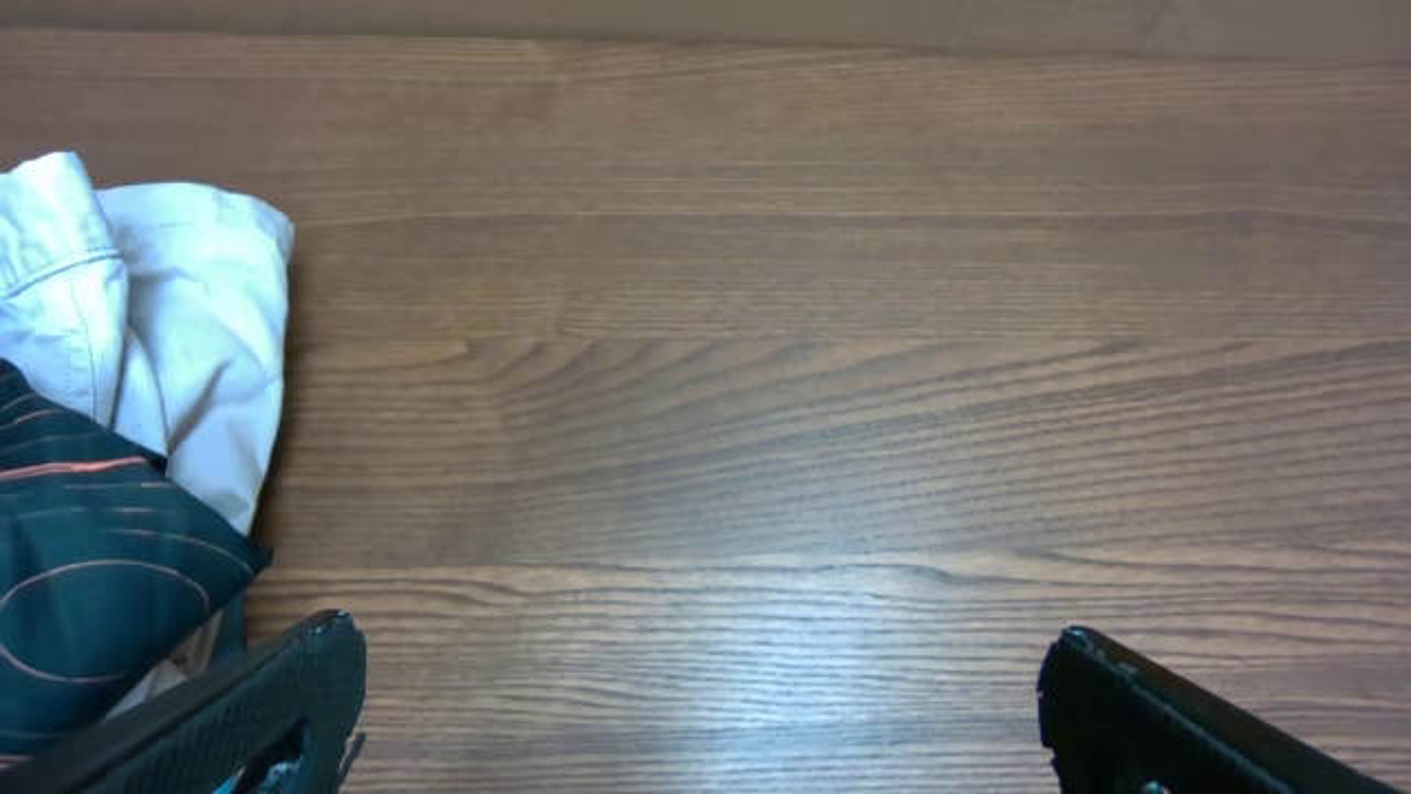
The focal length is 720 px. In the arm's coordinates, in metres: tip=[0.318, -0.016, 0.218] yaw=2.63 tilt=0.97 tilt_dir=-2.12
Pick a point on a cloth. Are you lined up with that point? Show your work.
Cloth: pixel (124, 561)
Where the gripper would land if lowered vertically: (668, 753)
Offset right in the picture ≈ -0.170 m
Offset up in the picture ≈ 0.045 m
Picture right, in the arm's axes = (cos(yaw), sin(yaw)) = (cos(2.63), sin(2.63)) = (-0.872, 0.490)
Picture up, in the arm's axes = (-sin(yaw), cos(yaw)) = (-0.490, -0.872)
Move = offset right · picture right + offset up · picture up = -0.170 · (-0.872, 0.490) + 0.045 · (-0.490, -0.872) = (0.126, -0.123) m
Goal = tip + move = (0.318, -0.016) + (0.126, -0.123) = (0.444, -0.139) m
Distance to move = √(0.126² + (-0.123)²) = 0.176 m
Lined up (within 0.02 m)? 0.176 ≥ 0.02, so no
